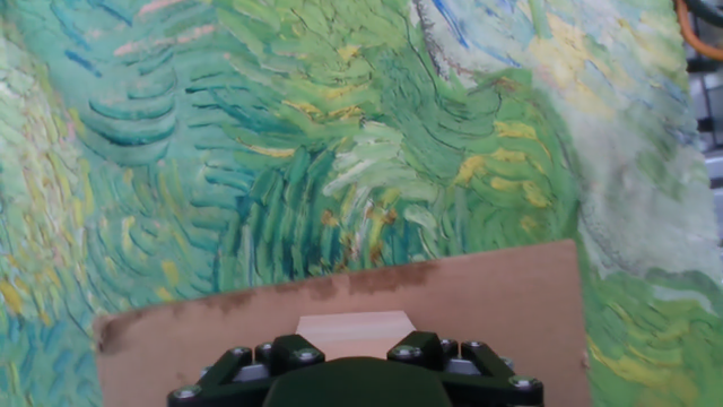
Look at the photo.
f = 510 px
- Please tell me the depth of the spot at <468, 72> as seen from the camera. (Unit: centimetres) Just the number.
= 32.0
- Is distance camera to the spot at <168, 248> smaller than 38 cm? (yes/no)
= yes
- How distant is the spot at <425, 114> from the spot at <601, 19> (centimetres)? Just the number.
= 13.0
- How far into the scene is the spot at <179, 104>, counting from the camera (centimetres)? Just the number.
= 30.5
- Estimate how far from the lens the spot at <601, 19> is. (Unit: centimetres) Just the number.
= 32.8
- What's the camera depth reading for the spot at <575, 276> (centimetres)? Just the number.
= 31.8
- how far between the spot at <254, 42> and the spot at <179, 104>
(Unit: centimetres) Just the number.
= 5.9
